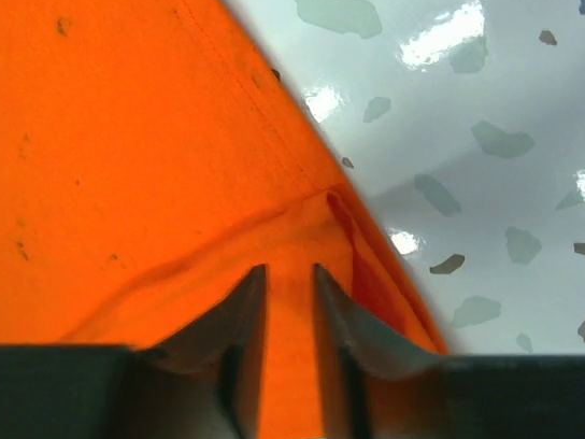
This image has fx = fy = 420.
Q: the camera and the spot at pixel x=200, y=227 less than 12 centimetres apart?
A: No.
Q: the camera and the spot at pixel x=389, y=237 less than 25 centimetres apart?
A: Yes.
Q: the camera and the spot at pixel x=501, y=62 less than 27 centimetres apart?
A: Yes.
Q: the camera and the spot at pixel x=472, y=164 less than 6 centimetres apart?
A: No.
Q: the camera and the spot at pixel x=431, y=170 less than 23 centimetres apart?
A: Yes.
Q: the camera and the spot at pixel x=85, y=169 less than 10 centimetres apart?
A: No.
Q: Checking: how far is the spot at pixel x=242, y=146 from my camera right now? Tell me briefly.
A: Somewhere near 17.6 centimetres.
Q: Kindly provide the distance between the spot at pixel x=242, y=146 and the spot at pixel x=200, y=227. Tell me briefly.
A: 5.1 centimetres
